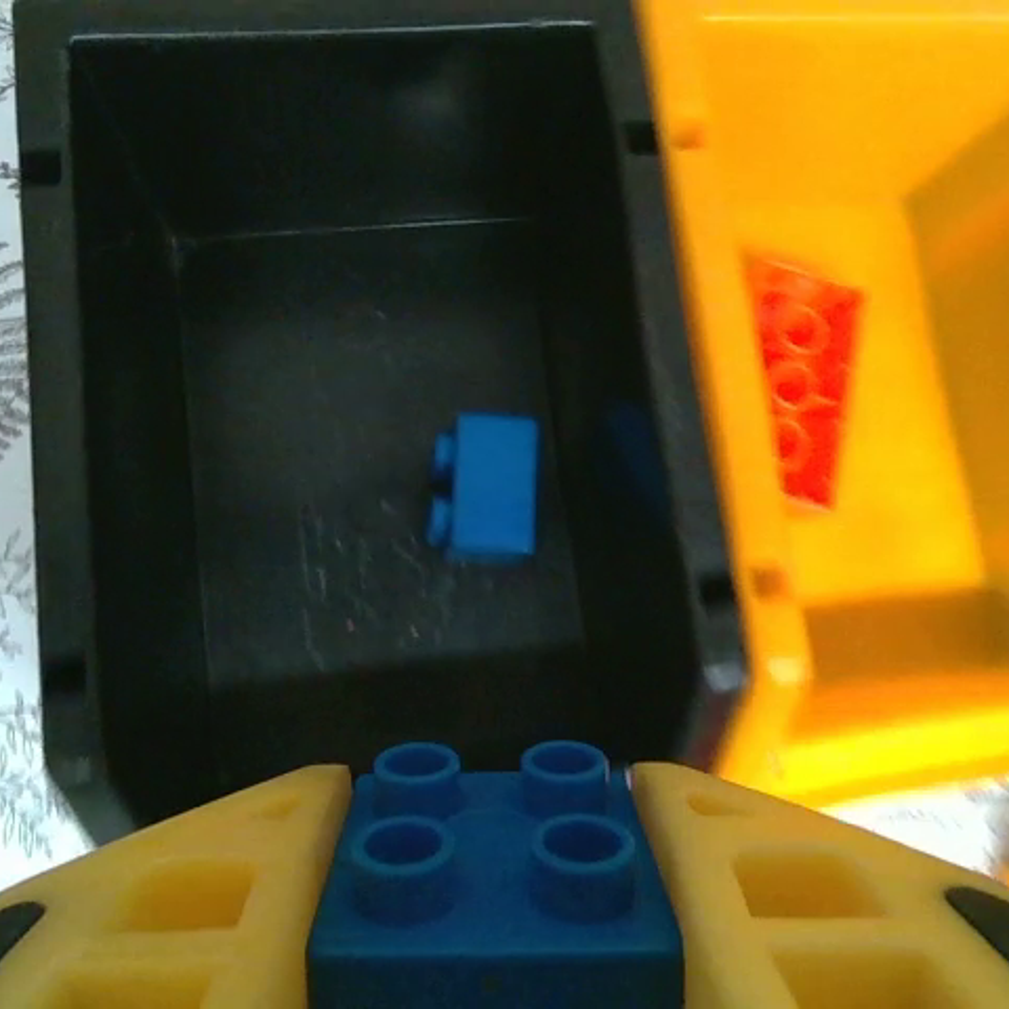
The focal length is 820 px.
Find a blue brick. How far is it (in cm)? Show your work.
Pixel: (484, 892)
Opposite edges: (328, 875), (659, 875)
Size in pixels = 659 - 328 = 331 px
Actual size ≈ 3.0 cm
Depth = focal length × actual size / size in pixels = 820 × 3.0 / 331 = 7.4 cm
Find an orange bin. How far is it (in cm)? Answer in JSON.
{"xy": [938, 152], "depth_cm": 22.3}
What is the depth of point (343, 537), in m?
0.216
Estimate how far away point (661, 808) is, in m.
0.080
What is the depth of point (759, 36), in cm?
16.9
